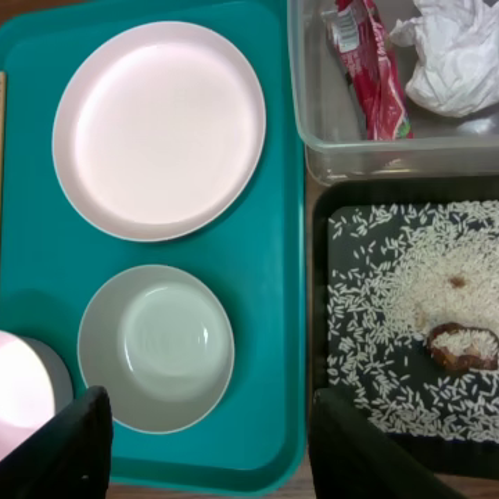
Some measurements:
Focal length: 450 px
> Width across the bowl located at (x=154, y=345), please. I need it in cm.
12 cm.
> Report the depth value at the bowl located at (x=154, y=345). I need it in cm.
37 cm.
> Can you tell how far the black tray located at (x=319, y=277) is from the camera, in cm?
34 cm.
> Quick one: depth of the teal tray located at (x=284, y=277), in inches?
14 in.
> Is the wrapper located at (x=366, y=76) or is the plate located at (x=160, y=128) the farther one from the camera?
The plate.
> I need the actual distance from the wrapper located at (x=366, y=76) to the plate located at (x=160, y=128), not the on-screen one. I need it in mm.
169 mm.
